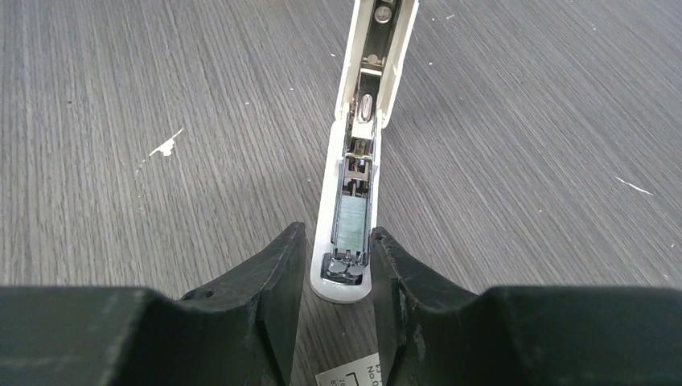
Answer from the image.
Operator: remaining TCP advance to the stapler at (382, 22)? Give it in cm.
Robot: 7.9
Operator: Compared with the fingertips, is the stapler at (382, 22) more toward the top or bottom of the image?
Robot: top
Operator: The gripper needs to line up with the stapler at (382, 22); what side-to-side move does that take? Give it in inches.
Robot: 0.8 to the right
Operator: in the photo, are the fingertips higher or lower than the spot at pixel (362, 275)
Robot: higher
